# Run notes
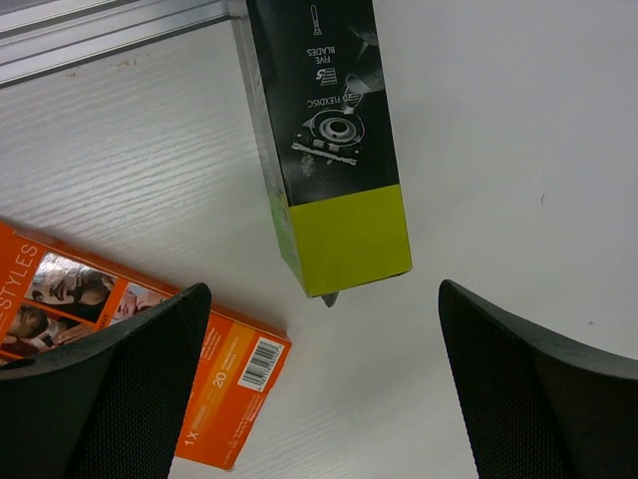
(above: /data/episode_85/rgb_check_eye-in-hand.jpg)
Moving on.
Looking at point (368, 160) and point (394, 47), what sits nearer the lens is point (368, 160).
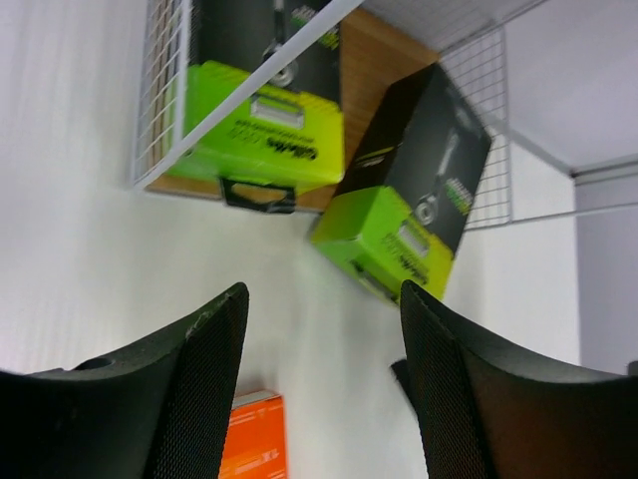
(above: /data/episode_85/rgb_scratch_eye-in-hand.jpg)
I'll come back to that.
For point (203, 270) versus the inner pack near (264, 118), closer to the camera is the inner pack near (264, 118).
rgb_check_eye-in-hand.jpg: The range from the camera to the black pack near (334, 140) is eighteen centimetres.
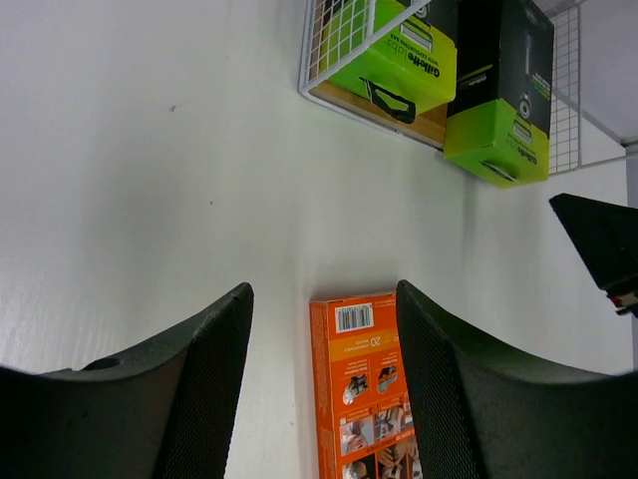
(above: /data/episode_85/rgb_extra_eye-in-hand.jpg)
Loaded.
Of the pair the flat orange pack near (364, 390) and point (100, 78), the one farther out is the flat orange pack near (364, 390).
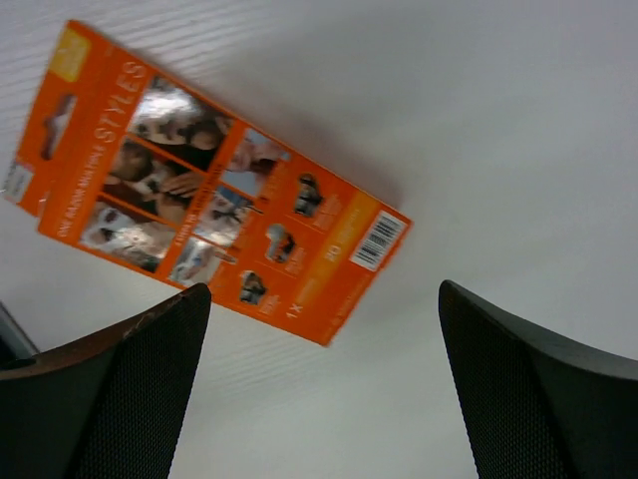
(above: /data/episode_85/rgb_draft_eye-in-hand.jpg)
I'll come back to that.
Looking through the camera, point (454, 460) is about thirty-seven centimetres away.
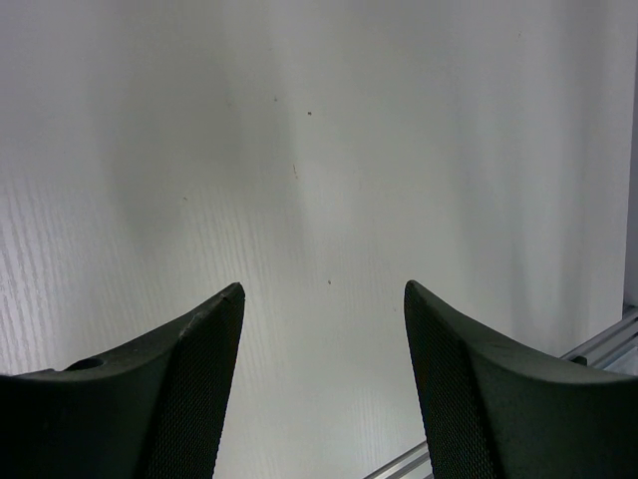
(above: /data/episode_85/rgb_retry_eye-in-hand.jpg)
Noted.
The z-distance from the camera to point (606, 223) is fifty-eight centimetres.
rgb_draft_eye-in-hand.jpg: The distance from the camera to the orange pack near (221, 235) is twenty-one centimetres.
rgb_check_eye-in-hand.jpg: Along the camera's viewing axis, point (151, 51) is twenty-four centimetres out.
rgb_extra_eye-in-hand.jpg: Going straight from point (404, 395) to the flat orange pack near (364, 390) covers four centimetres.
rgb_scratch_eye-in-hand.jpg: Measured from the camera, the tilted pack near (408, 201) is twenty-eight centimetres away.
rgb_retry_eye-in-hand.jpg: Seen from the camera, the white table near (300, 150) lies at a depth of thirty centimetres.
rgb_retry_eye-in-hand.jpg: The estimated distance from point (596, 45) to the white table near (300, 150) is forty-seven centimetres.
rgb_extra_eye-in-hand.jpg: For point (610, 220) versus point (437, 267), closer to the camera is point (610, 220).
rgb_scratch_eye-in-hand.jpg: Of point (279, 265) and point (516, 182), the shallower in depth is point (279, 265).
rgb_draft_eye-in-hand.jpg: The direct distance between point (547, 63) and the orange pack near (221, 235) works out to twenty-two centimetres.
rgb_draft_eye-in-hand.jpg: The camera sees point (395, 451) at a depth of thirty-five centimetres.
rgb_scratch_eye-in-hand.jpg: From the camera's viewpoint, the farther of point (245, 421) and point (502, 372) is point (245, 421).
